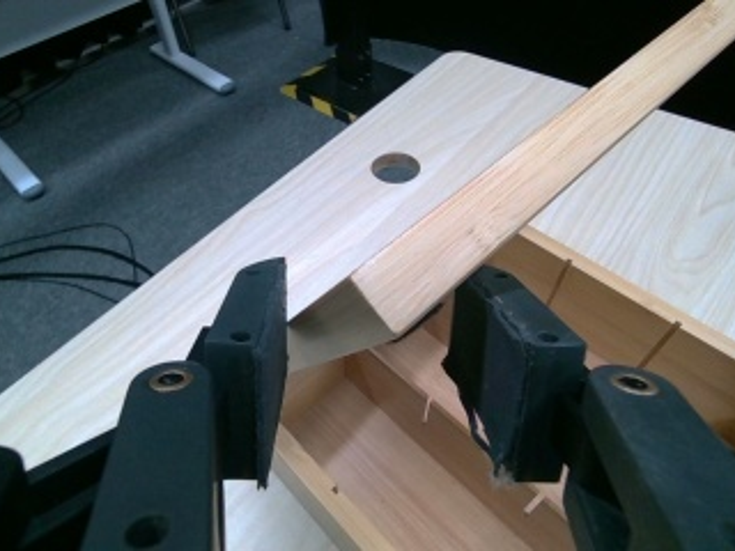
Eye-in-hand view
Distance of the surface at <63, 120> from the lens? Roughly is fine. 1.7 metres
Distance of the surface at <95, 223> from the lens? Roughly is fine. 1.3 metres
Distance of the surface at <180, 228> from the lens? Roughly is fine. 1.3 metres
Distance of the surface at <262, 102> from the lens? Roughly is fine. 1.7 metres
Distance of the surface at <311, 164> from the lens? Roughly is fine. 0.5 metres
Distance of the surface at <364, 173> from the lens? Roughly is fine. 0.5 metres
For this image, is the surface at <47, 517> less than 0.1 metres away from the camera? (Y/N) Y
